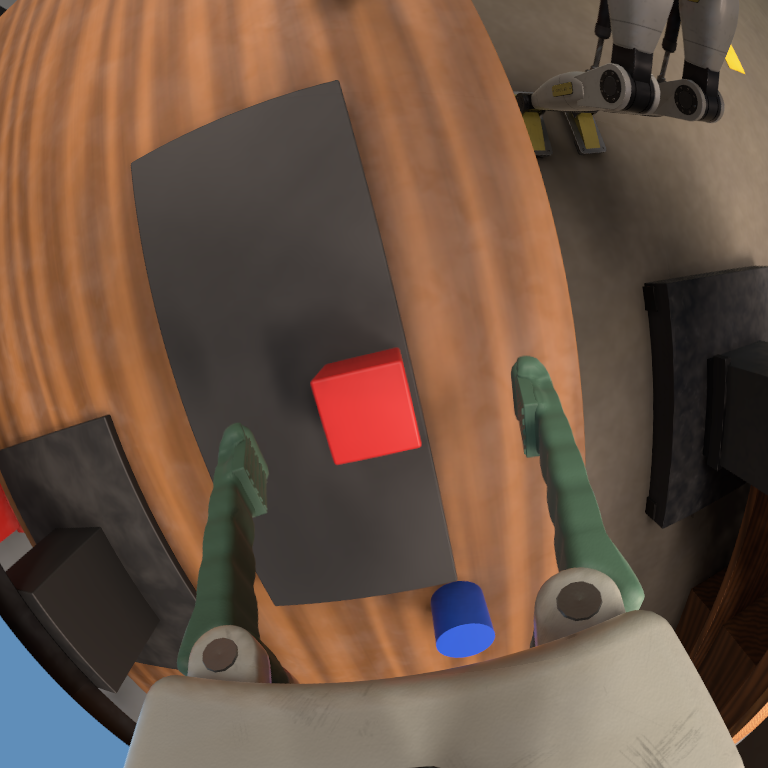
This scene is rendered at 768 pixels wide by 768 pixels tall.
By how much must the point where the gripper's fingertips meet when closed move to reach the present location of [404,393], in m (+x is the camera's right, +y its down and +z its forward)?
(0.011, -0.012, 0.017)

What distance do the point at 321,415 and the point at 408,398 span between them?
0.047 metres

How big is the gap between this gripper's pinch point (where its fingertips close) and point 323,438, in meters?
0.090

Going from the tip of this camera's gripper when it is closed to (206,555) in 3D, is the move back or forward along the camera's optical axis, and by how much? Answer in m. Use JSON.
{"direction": "back", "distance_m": 0.078}

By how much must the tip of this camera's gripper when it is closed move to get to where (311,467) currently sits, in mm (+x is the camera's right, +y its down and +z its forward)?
(-51, 43, 82)

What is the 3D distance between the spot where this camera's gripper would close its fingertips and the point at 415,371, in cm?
9.5

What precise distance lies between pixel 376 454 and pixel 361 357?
0.063 m

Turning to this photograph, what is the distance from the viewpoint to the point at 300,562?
279mm

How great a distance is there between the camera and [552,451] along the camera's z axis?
0.352ft

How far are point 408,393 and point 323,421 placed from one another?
48 millimetres

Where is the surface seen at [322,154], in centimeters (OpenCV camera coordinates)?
(-4.0, -14.9, 20.8)

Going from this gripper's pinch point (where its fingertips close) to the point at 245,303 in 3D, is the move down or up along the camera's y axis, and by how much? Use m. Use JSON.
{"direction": "up", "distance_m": 0.070}

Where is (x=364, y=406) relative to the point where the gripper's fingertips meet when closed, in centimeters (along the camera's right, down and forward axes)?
(-1.0, -0.5, 1.9)

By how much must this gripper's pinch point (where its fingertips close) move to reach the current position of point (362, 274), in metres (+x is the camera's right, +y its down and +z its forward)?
(-0.013, -0.086, 0.051)

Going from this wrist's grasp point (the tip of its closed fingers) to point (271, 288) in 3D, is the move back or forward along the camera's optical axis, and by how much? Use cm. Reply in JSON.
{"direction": "forward", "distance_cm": 5.3}

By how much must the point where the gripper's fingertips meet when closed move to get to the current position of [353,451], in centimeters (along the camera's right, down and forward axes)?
(-1.6, 2.0, 2.5)

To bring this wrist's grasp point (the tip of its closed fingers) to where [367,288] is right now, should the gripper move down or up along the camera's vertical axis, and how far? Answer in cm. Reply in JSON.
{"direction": "up", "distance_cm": 7.7}

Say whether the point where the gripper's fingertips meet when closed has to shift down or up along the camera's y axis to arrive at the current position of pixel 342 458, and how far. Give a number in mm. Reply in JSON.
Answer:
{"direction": "down", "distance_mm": 24}

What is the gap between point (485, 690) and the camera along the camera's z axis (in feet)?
0.130

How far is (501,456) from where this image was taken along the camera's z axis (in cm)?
28.0
